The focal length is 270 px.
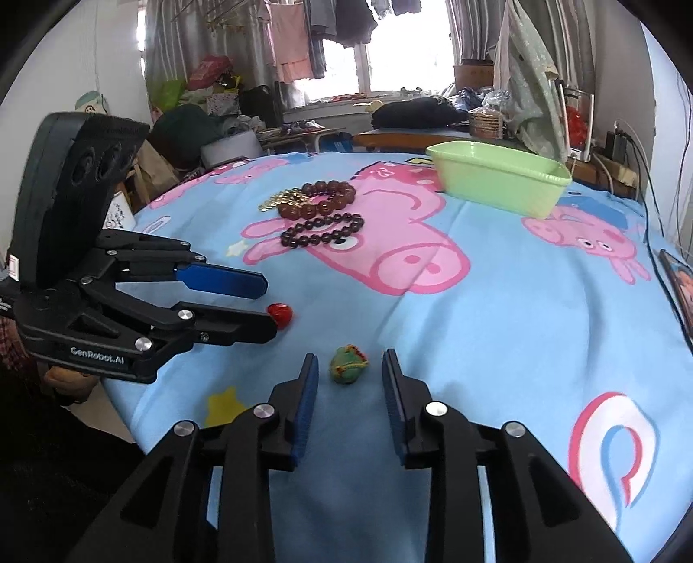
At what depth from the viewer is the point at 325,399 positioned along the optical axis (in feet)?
0.38

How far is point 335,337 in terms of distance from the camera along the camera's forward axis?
143mm

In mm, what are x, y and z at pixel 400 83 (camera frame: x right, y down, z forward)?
(391, -1597, 1506)

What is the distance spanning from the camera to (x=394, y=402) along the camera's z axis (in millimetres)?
86

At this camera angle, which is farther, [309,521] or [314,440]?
[314,440]

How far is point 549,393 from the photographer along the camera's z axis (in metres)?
0.10

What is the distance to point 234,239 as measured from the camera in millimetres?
254

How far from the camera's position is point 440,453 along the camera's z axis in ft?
0.20

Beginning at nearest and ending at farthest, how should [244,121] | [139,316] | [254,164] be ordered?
[139,316] → [254,164] → [244,121]

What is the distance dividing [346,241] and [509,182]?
0.583 feet

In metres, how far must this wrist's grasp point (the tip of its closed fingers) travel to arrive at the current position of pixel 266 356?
0.05

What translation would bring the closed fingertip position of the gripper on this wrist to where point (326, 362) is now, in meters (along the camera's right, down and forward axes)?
(-0.012, -0.002, 0.002)

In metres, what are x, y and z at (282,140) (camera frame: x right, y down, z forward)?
(-0.489, -1.141, 1.681)

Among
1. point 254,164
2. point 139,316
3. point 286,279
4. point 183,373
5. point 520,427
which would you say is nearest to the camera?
point 520,427

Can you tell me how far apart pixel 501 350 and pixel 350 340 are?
3.19 inches

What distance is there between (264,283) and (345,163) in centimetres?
37.9

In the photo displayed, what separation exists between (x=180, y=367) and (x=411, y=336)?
0.14 meters

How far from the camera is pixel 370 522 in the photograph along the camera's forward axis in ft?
0.23

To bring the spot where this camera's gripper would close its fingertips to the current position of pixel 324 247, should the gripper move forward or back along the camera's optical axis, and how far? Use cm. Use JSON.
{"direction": "forward", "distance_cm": 8.7}

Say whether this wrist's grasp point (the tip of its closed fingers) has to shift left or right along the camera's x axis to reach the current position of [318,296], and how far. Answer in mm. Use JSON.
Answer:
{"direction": "left", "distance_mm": 21}

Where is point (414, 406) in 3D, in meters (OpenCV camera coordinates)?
(0.022, 0.037, 0.081)

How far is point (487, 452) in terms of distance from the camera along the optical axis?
0.06m

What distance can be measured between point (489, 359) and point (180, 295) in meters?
0.23

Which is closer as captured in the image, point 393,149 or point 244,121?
point 393,149

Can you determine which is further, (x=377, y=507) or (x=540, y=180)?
(x=540, y=180)

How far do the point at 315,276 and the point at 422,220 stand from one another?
11.7cm

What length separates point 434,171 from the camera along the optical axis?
36.0 centimetres
